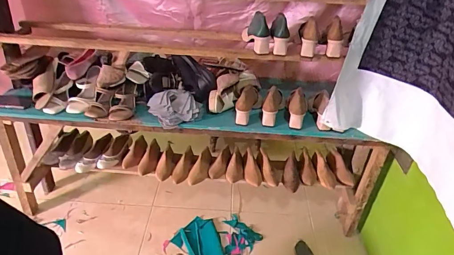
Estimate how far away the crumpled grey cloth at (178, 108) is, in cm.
128.8
